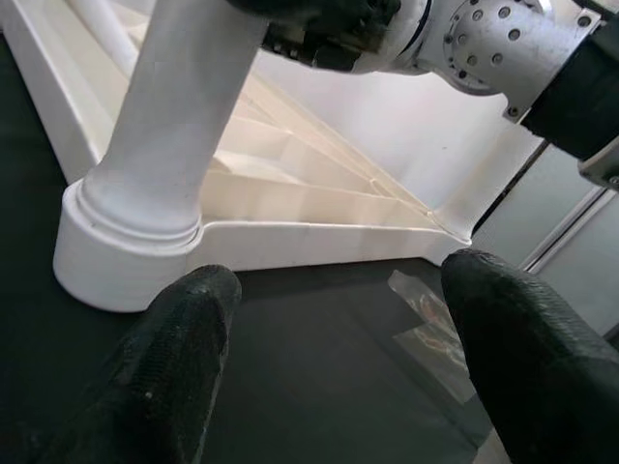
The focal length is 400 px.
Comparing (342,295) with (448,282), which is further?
(342,295)

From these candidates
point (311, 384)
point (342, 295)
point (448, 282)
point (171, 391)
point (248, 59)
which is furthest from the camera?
point (342, 295)

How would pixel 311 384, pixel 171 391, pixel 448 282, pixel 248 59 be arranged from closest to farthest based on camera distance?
pixel 171 391
pixel 448 282
pixel 248 59
pixel 311 384

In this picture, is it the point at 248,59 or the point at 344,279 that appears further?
the point at 344,279

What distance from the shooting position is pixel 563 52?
18.8 cm

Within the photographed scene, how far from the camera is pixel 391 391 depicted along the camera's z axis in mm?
279

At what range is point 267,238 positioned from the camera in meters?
0.28

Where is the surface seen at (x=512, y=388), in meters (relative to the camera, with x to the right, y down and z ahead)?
(0.035, 0.028, 0.070)

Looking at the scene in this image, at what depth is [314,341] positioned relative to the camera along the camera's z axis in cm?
28.0

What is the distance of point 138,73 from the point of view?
173mm

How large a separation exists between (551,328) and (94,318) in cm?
20.2

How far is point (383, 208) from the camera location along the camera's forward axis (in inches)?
18.75

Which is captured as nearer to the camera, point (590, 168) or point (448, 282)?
point (448, 282)

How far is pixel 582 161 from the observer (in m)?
0.21

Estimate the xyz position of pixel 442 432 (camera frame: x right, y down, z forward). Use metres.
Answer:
(0.090, 0.138, 0.271)

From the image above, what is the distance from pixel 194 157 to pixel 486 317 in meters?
0.15

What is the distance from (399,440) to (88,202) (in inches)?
8.80

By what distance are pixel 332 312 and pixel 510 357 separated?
253mm

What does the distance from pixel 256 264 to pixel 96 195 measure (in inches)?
5.06

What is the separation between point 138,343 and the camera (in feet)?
0.21

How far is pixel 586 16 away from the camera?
184 mm

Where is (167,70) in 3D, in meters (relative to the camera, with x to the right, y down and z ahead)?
(-0.062, -0.069, 0.167)

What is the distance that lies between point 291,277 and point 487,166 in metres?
0.32
